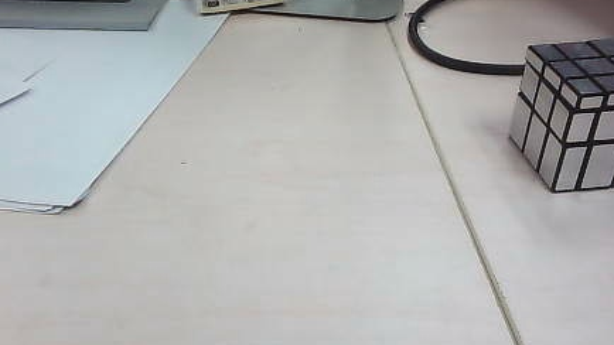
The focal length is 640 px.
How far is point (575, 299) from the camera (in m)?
0.274
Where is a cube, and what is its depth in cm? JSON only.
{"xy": [601, 108], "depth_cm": 30.5}
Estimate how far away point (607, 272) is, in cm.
28.6
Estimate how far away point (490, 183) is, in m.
0.342
